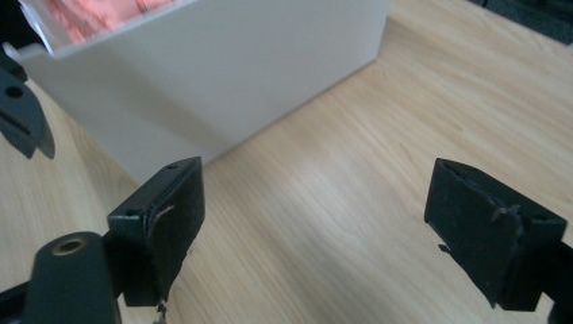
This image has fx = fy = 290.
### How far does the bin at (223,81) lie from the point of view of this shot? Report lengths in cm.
21.6 cm

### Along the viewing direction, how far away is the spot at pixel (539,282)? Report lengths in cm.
6.5 cm

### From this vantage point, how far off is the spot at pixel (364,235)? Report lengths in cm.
23.1 cm

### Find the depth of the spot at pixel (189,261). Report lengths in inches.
8.9 in

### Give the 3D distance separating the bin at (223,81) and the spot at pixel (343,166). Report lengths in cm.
12.7 cm

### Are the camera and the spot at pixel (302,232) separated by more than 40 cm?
no

